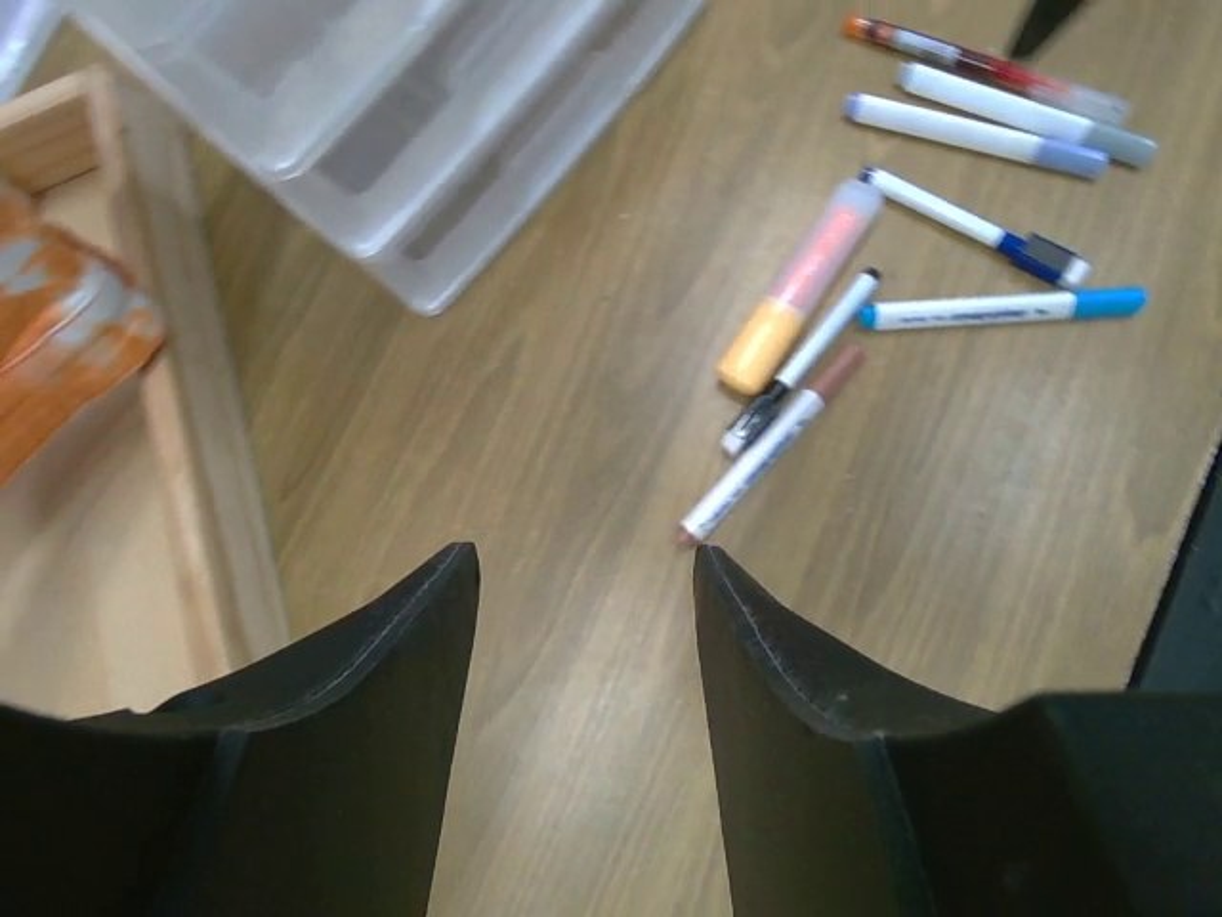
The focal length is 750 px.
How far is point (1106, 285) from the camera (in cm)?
34.2
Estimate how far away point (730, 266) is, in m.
0.374
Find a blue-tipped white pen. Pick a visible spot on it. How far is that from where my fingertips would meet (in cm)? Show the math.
Where the fingertips would meet: at (583, 562), depth ≈ 14.9 cm
Blue-tipped white pen: at (1037, 256), depth ≈ 33.8 cm
Ahead = object depth − fingertip depth = 33.8 − 14.9 = 18.9 cm
Right of the fingertips ≈ 19.9 cm
Down from the fingertips ≈ -11.5 cm
Straight-line distance = √(ahead² + right² + down²) = √(18.9² + 19.9² + (-11.5)²) = 29.8 cm
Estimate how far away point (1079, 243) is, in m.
0.347
